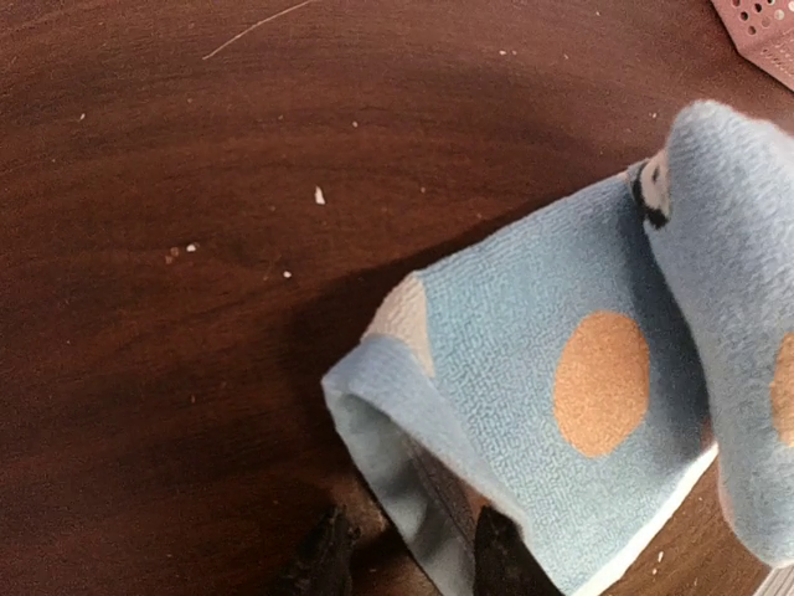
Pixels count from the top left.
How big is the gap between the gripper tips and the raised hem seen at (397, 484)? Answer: Approx. 1.2 cm.
